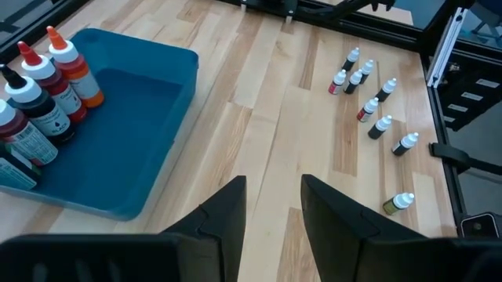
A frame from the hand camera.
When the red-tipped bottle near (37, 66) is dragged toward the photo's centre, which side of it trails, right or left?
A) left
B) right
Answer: A) left
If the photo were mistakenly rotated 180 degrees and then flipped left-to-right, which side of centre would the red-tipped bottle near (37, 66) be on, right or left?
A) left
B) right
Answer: A) left
